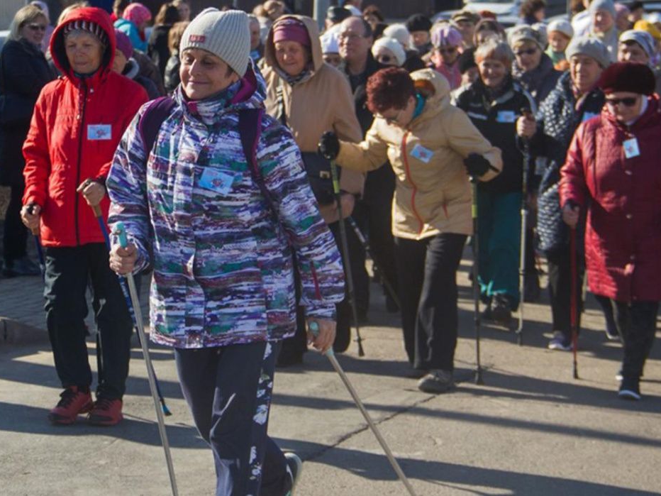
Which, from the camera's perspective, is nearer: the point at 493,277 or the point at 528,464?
the point at 528,464

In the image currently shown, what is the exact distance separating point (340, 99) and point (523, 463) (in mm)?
2607

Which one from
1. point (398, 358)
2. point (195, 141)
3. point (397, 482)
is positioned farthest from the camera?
point (398, 358)

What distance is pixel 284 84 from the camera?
26.1ft

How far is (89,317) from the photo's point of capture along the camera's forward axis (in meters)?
9.25

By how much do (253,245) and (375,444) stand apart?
2.16 metres

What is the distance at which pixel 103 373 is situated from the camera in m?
6.76

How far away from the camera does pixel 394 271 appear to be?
9.81 meters

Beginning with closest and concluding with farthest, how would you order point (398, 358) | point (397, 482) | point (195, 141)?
1. point (195, 141)
2. point (397, 482)
3. point (398, 358)

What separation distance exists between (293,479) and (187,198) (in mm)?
1288

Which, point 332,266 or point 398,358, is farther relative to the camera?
point 398,358

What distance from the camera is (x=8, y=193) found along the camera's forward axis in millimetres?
13660

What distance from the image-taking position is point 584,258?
8.71m

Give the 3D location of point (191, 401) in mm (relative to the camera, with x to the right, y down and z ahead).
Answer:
(-502, 555, 4779)

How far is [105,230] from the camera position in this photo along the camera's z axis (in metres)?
6.40

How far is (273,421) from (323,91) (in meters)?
2.09

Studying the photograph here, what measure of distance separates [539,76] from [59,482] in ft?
19.8

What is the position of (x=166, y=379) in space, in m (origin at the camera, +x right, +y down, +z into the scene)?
(-0.96, 0.77, 7.75)

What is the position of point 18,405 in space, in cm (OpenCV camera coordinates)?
(-167, 84, 709)

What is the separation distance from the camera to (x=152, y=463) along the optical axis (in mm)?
6164

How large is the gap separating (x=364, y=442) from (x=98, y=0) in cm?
1118

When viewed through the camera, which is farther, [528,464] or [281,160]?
[528,464]

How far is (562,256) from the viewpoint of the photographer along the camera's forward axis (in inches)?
339
